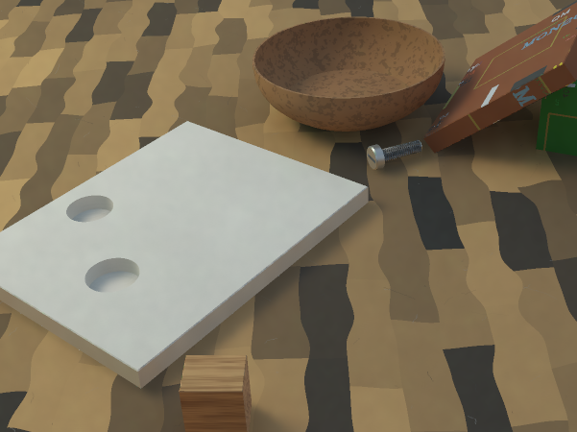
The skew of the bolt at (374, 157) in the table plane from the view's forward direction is 70 deg.
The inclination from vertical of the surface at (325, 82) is 90 deg.
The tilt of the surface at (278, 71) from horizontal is 50 deg.
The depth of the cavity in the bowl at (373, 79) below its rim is 3.3 cm.
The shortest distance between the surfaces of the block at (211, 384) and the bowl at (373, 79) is 21.6 cm.
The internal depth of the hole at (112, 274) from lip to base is 0.9 cm.
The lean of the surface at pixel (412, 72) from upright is 47 deg.
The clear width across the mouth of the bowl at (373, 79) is 12.5 cm.
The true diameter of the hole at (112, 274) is 2.9 cm.
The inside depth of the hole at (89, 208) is 1.0 cm.
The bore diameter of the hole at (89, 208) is 2.8 cm.
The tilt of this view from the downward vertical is 55 deg.
